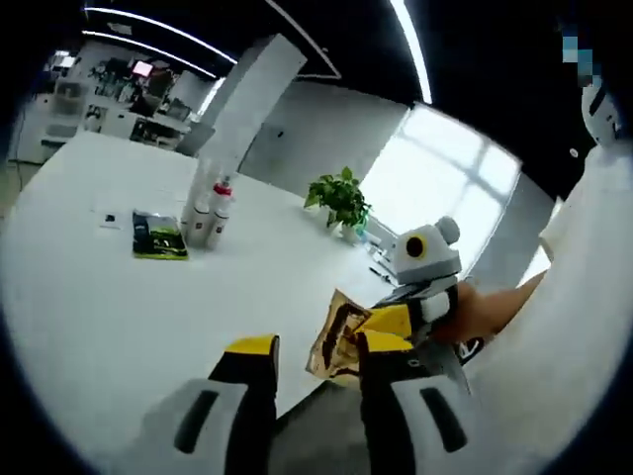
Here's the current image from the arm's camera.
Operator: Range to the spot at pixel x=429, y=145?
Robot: Depth: 222.7 cm.
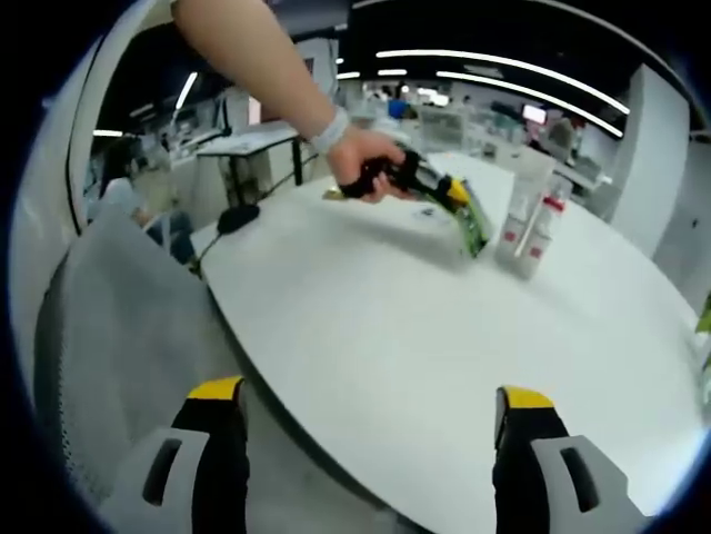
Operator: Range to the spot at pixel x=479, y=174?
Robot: Depth: 73.0 cm.
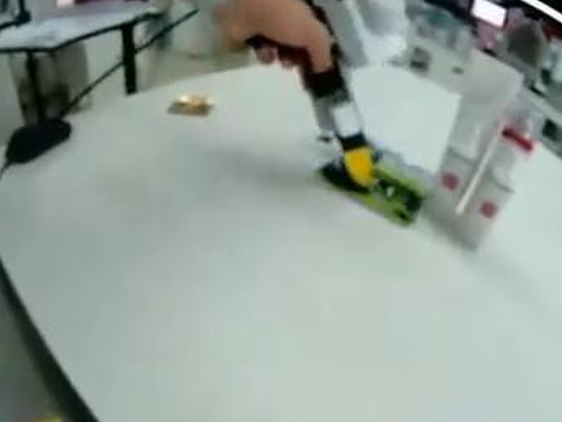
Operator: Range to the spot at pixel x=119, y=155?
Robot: Depth: 36.7 cm.
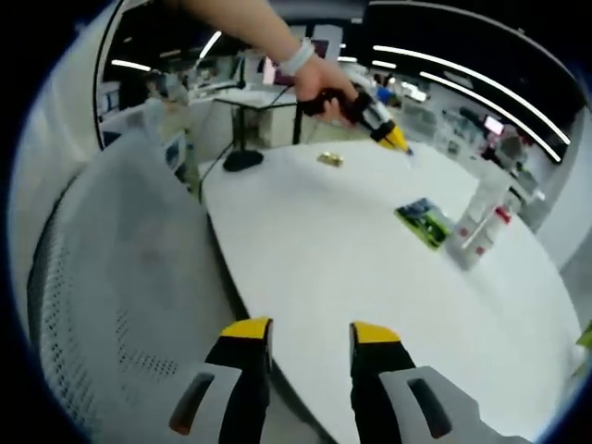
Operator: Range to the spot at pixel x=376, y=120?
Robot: Depth: 26.6 cm.
